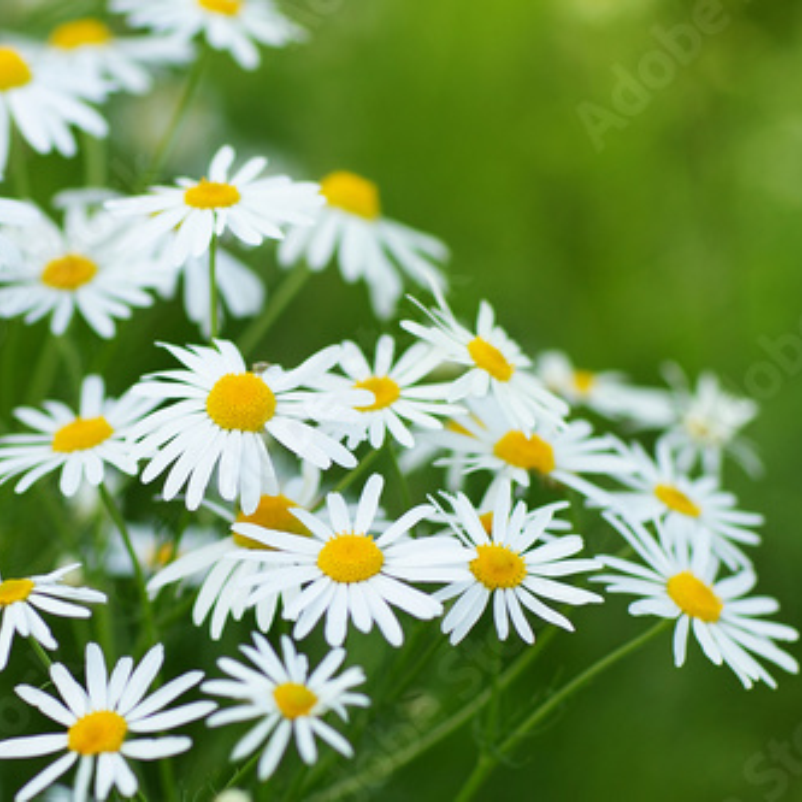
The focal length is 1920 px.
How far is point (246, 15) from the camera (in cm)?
44.7
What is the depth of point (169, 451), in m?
0.319
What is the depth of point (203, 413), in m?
0.325
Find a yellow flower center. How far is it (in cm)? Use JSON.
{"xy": [270, 521], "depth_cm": 33.1}
